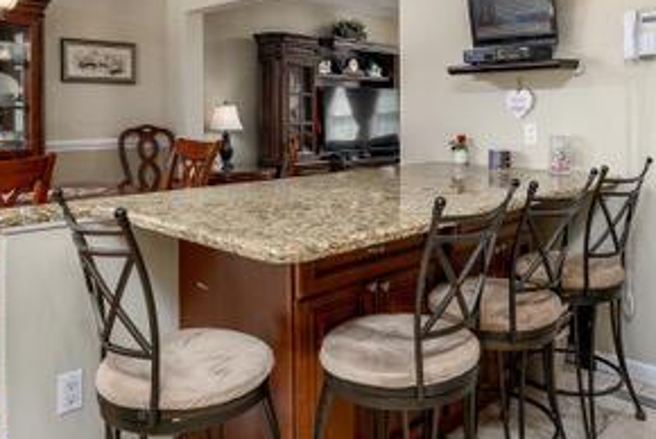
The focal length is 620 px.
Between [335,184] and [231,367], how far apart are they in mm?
1099

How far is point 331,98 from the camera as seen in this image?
598 cm

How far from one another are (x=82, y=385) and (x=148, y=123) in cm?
391

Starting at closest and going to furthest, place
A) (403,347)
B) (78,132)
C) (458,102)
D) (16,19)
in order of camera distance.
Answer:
1. (403,347)
2. (458,102)
3. (16,19)
4. (78,132)

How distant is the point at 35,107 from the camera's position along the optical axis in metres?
4.60

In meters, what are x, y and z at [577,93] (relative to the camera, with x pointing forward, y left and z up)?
(2.84, -1.20, 0.60)

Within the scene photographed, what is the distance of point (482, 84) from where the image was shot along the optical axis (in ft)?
10.5

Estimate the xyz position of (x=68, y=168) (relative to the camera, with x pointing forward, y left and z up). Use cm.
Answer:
(519, 208, 44)

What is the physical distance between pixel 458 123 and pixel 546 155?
1.79 feet

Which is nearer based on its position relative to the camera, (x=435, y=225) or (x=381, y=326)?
(x=435, y=225)

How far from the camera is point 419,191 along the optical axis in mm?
2207

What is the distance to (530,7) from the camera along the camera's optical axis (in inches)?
111

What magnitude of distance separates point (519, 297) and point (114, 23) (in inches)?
178

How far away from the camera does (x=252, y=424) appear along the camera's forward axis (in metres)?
1.92

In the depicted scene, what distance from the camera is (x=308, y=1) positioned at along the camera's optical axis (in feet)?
19.8

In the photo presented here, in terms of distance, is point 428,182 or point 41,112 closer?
point 428,182

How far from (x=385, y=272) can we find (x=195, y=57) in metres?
4.01

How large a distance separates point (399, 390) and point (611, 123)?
189 cm

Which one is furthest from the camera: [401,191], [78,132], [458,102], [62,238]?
[78,132]

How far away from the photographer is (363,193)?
7.12 ft

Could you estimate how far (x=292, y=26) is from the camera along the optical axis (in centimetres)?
597

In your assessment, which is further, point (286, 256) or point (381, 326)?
point (381, 326)

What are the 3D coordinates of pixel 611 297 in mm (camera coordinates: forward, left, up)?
(2250, -1043, -276)
